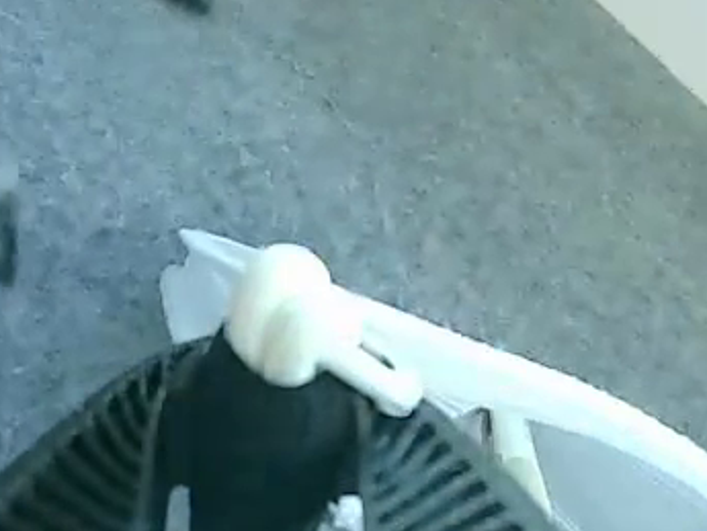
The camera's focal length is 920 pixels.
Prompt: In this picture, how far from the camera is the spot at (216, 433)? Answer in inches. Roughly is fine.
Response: Looks like 4in.

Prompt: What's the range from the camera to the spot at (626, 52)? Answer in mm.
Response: 537mm, roughly.

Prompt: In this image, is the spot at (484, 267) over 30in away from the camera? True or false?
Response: false

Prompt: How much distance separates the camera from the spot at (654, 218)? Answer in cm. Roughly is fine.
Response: The depth is 47cm.

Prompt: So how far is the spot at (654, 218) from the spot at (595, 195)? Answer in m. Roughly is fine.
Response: That's roughly 0.03m.

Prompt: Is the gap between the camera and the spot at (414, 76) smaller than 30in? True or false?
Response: true

